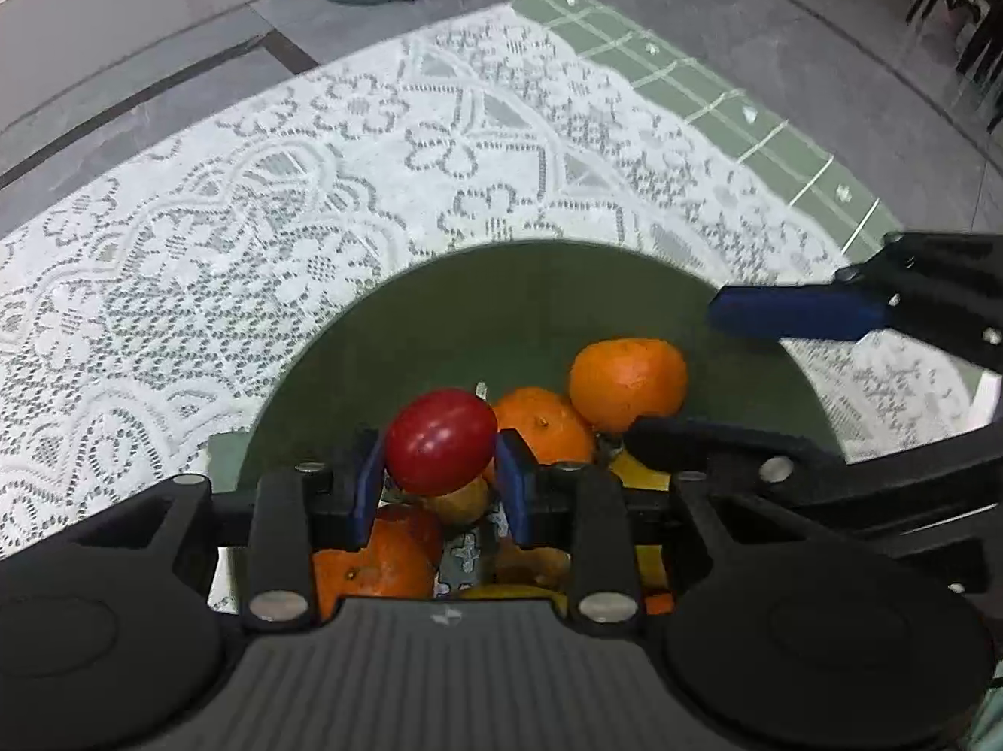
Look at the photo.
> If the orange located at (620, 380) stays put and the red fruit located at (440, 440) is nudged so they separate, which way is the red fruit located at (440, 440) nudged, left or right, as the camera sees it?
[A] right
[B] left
[B] left
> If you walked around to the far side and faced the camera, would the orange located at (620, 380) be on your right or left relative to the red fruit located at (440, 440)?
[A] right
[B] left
[B] left
